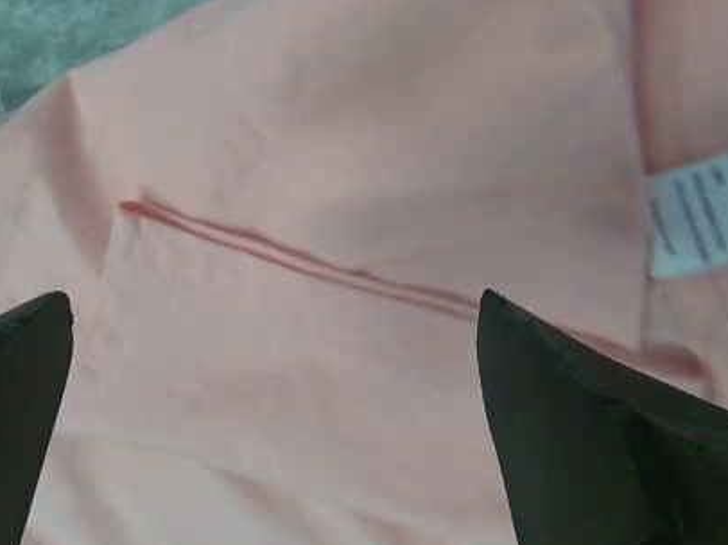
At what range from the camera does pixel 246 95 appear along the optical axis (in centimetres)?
20.9

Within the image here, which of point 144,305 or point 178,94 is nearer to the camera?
point 178,94

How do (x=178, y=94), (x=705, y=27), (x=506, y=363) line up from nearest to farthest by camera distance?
1. (x=506, y=363)
2. (x=705, y=27)
3. (x=178, y=94)

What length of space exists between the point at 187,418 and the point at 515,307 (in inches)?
6.37

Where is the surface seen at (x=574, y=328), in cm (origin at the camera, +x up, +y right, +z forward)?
(-1.5, 5.6, 19.8)

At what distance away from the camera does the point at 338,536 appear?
25.1 centimetres

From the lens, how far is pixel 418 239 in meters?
0.205

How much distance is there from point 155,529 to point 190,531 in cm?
1.8

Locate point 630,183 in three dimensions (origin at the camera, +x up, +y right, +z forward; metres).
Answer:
(0.022, 0.066, 0.181)

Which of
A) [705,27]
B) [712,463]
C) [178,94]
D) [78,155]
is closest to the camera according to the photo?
[712,463]

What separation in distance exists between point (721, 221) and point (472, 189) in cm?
6.0

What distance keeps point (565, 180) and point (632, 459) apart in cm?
11.4

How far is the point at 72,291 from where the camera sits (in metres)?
0.259

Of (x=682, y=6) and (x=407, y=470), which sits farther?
(x=407, y=470)

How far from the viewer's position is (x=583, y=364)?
106 mm

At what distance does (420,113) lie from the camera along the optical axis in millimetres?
193

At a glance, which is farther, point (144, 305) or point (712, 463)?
point (144, 305)

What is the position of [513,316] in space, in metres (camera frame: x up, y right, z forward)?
(-0.008, 0.027, 0.130)

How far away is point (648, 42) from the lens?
0.555 feet

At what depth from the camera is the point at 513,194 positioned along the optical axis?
0.192 metres

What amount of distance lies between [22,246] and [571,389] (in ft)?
0.738

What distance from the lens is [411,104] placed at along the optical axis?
0.634 ft

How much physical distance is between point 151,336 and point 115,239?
0.037 m
